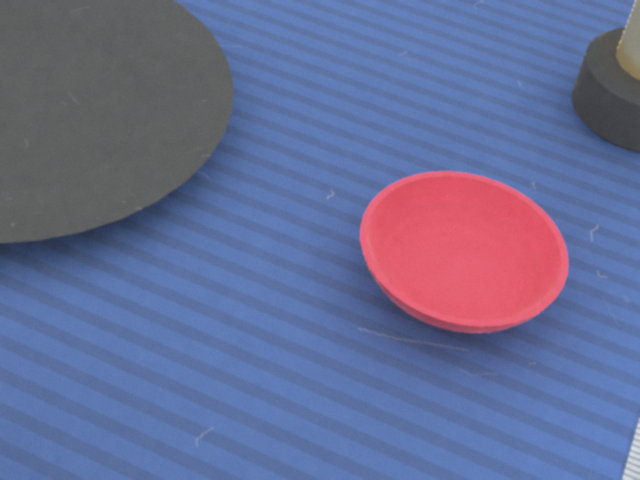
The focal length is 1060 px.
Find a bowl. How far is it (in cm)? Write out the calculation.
Location: (463, 251)
Endpoints: (363, 252), (566, 252)
Span in the image = 566 - 363 = 203 px
Actual span ≈ 8.8 cm
Distance = focal length * actual span / span in the image = 1060 * 8.8 / 203 = 46.0 cm
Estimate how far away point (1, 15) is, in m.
0.553
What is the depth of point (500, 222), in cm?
48.0
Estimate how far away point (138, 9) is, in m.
0.559
